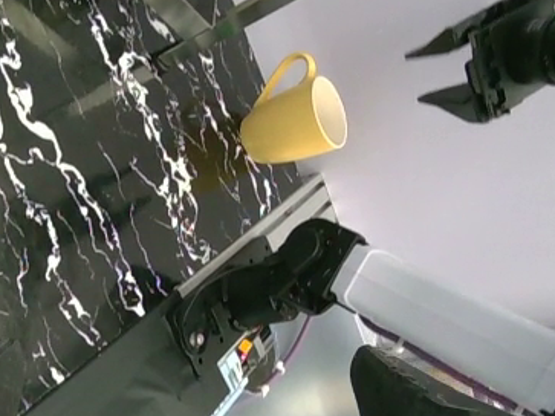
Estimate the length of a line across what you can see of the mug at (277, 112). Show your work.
True size: about 11.1 cm
Edge pixels: (243, 122), (338, 95)
Apparent size = sqrt((338 - 243)^2 + (122 - 95)^2) = 99 px
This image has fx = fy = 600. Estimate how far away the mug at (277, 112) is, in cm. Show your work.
Depth = focal length * true size / apparent size = 600 * 11.1 / 99 = 67.3 cm
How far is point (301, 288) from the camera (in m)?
0.532
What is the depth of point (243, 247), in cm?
65.9
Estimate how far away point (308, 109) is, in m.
0.627
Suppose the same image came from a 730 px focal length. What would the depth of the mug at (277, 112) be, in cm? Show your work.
Depth = focal length * true size / apparent size = 730 * 11.1 / 99 = 81.8 cm
